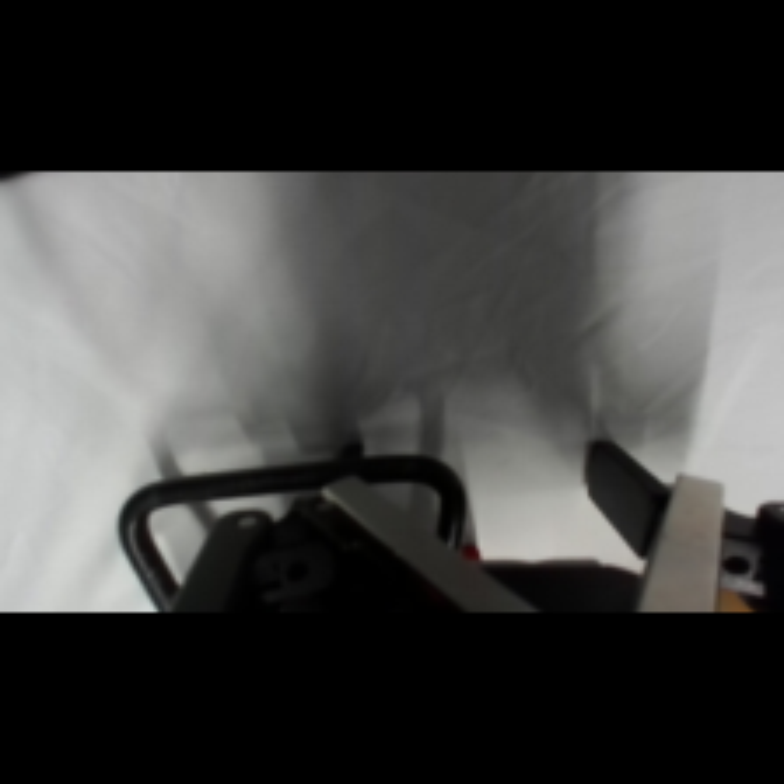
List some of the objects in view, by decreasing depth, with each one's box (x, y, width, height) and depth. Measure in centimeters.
black metal handle: [119, 458, 347, 151]; 14.1 cm
white cloth: [0, 172, 784, 437]; 13.4 cm

